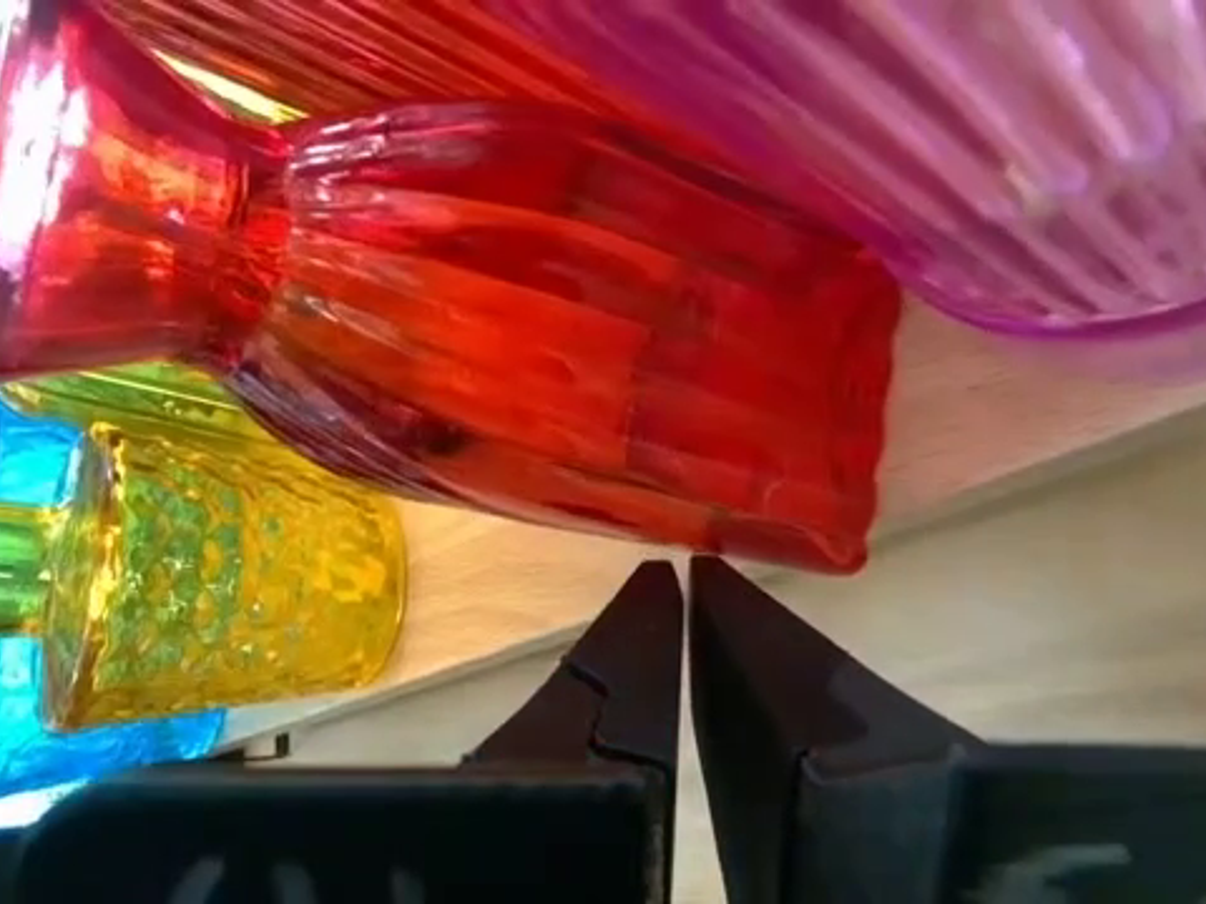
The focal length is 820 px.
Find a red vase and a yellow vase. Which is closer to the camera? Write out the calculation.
Red vase: at (548, 335), depth ≈ 10.8 cm
Yellow vase: at (202, 586), depth ≈ 18.5 cm
Depths: 10.8 < 18.5
Closer: red vase
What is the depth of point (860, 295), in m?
0.122
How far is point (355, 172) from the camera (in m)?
0.100
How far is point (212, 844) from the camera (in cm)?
3.5
